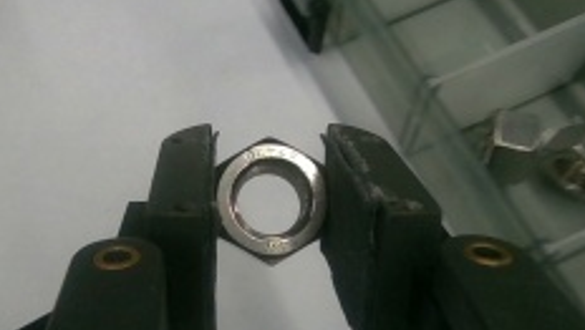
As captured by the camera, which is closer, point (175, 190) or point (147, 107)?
point (175, 190)

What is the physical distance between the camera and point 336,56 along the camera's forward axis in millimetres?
197

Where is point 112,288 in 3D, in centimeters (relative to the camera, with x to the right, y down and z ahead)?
(-2.1, 1.5, 6.2)

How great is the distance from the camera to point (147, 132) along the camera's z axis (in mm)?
186

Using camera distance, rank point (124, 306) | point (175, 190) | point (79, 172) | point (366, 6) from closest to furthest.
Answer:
point (124, 306) → point (175, 190) → point (366, 6) → point (79, 172)

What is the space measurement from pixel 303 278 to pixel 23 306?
0.285ft

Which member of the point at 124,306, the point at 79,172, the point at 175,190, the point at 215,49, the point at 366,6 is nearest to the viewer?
the point at 124,306

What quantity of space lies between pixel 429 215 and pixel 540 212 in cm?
11.2

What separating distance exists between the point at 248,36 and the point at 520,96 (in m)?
0.094

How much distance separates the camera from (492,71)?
0.153m

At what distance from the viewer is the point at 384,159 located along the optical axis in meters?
0.090

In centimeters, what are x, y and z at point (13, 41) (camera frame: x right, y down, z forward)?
(-10.8, -4.8, 20.3)

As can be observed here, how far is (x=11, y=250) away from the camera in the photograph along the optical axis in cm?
16.8

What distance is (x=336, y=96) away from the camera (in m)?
0.191

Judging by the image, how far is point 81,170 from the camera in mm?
180

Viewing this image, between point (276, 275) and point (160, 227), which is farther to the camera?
point (276, 275)

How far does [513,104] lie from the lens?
0.606 feet

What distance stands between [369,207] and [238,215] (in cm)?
2.2

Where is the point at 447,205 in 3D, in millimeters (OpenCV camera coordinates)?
(45, 12, 165)

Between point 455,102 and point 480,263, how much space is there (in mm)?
93

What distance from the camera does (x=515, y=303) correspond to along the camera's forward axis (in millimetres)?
65

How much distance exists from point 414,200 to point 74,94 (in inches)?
6.02

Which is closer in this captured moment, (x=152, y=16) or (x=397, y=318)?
(x=397, y=318)
